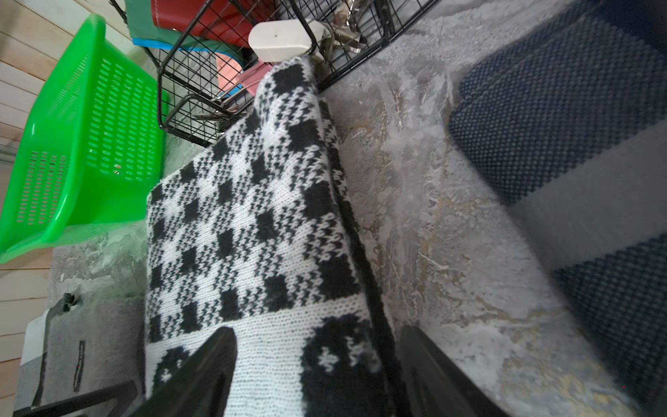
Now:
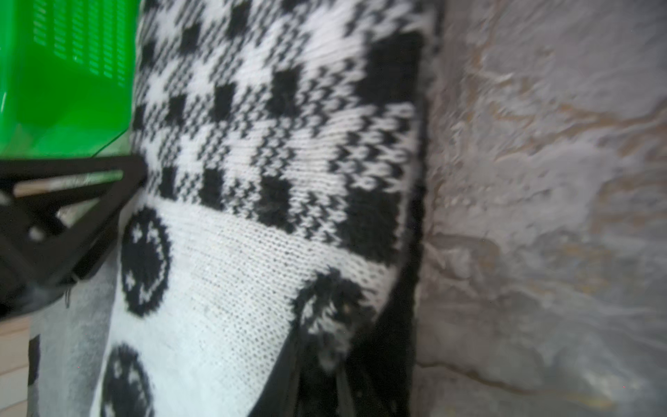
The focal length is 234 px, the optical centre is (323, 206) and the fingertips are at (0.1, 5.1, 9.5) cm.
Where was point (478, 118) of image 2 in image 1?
[428, 291]
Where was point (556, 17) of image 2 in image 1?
[471, 236]
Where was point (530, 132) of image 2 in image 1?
[461, 311]
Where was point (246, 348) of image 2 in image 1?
out of view
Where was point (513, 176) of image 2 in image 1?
[452, 340]
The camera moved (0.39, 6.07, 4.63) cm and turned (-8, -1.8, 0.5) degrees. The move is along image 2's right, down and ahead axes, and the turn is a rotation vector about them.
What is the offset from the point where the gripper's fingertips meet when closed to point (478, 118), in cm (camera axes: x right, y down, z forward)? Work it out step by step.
In image 1: (428, 291)
Lens distortion: small, but non-square pixels can throw off triangulation
Depth by eye ~ 9.6 cm
Right of the camera ~ 6.4 cm
Down from the camera ~ -3.4 cm
From the fingertips = (right, down, depth) - fingertips = (6.4, -3.4, 9.6) - (0.1, 5.1, 9.5) = (6.3, -8.5, 0.1) cm
Would closing now pinch that exact spot? no
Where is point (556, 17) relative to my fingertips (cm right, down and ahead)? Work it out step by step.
In image 1: (471, 236)
Lens distortion: small
With the camera's turn undone = (471, 236) rotated by (8, 1.8, -0.5) degrees = (480, 202)
Parallax in y = 202 - 17 = 185 px
Pixels from centre = 202 - 206 = -4 px
Depth = (focal length * move down - pixels from centre * move ahead) / parallax = (234 * 6.07 - (-4) * 4.63) / 185 = (1420.38 - (-18.52)) / 185 = 1438.9 / 185 = 7.8 cm
Right of the camera ~ 7.8 cm
Down from the camera ~ -5.9 cm
From the fingertips = (right, down, depth) - fingertips = (7.8, -5.9, 7.8) - (0.1, 5.1, 9.5) = (7.7, -11.0, -1.7) cm
Would closing now pinch that exact spot? no
